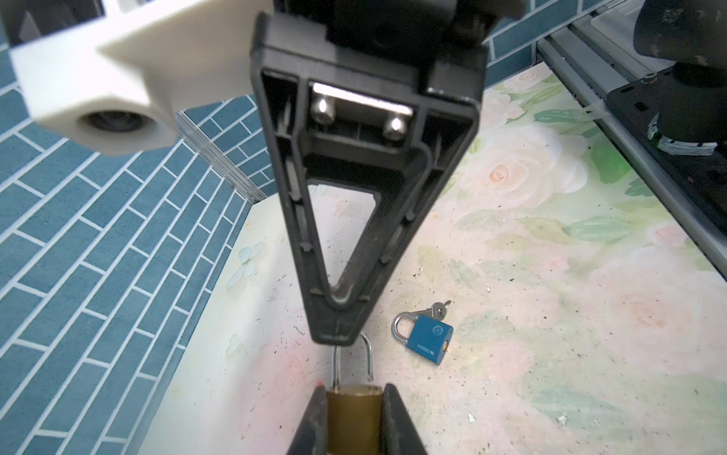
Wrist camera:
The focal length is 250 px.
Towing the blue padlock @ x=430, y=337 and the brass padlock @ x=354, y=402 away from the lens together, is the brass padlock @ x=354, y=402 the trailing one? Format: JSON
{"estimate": "yes"}
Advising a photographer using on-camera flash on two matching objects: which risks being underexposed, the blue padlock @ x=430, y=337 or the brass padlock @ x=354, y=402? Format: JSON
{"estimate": "the blue padlock"}
